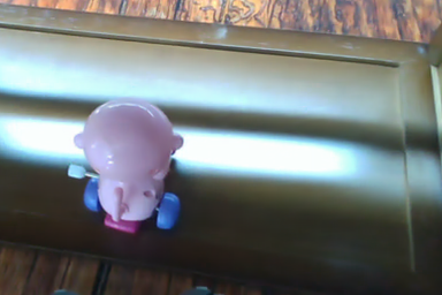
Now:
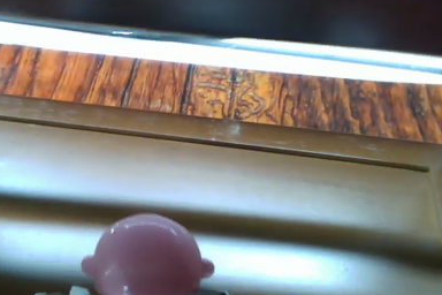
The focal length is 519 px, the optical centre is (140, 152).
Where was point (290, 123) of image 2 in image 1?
[277, 26]
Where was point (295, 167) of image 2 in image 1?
[276, 66]
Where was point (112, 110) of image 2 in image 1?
[109, 17]
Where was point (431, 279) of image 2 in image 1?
[388, 160]
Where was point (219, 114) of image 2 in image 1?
[210, 20]
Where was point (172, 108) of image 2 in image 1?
[166, 15]
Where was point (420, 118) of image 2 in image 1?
[401, 19]
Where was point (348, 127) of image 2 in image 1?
[331, 29]
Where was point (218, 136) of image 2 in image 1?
[206, 39]
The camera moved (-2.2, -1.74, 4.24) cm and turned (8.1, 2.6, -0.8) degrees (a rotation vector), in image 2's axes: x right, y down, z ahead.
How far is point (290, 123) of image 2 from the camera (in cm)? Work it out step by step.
Match in image 1: (277, 26)
Lens distortion: small
Without the rotation = (277, 26) rotated by (-8.1, -2.6, 0.8) degrees = (250, 104)
Disparity in x = 250 - 290 = -40 px
Pixels from centre = 250 - 140 = 110 px
Depth = (focal length * move right - pixels from centre * move ahead) / disparity = (519 * (-2.2) - 110 * 4.24) / (-40) = (-1141.8 - 466.4) / (-40) = -1608.2 / (-40) = 40.2 cm
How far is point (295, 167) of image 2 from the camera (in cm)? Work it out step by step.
Match in image 1: (276, 66)
Lens distortion: small
Without the rotation = (276, 66) rotated by (-8.1, -2.6, 0.8) degrees = (250, 142)
Disparity in x = 250 - 295 = -45 px
Pixels from centre = 250 - 140 = 110 px
Depth = (focal length * move right - pixels from centre * move ahead) / disparity = (519 * (-2.2) - 110 * 4.24) / (-45) = (-1141.8 - 466.4) / (-45) = -1608.2 / (-45) = 35.7 cm
